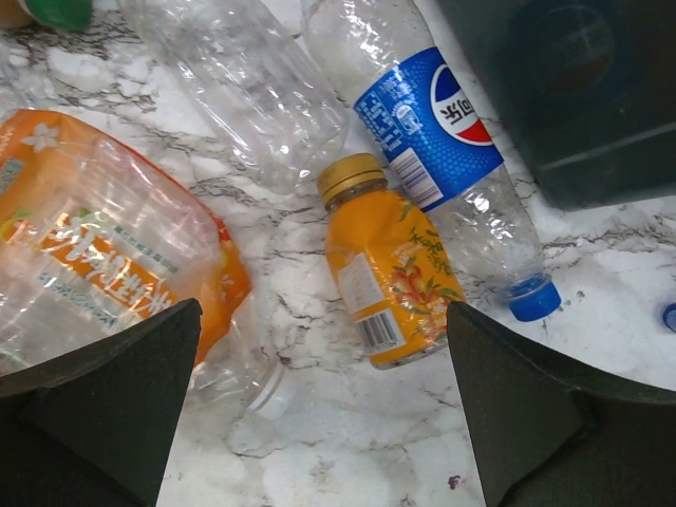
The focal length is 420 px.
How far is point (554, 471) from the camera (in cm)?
7.5
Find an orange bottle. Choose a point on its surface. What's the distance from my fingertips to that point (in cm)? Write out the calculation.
Where the fingertips would meet: at (322, 311), depth ≈ 14.9 cm
Orange bottle: at (388, 261), depth ≈ 21.0 cm
Forward = object depth - fingertip depth = 21.0 - 14.9 = 6.1 cm
Right of the fingertips ≈ 3.0 cm
Down from the fingertips ≈ -1.7 cm
Distance = √(forward² + right² + down²) = √(6.1² + 3.0² + (-1.7)²) = 7.0 cm
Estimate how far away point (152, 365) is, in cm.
11.2
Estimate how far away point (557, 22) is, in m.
0.199
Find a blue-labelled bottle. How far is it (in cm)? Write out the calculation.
Position in the image: (376, 53)
Edge pixels: (398, 173), (482, 125)
Apparent span = √((482 - 398)² + (173 - 125)²) = 97 px
Physical span ≈ 5.3 cm
Distance from the camera = focal length · physical span / apparent span = 420 · 5.3 / 97 = 22.9 cm
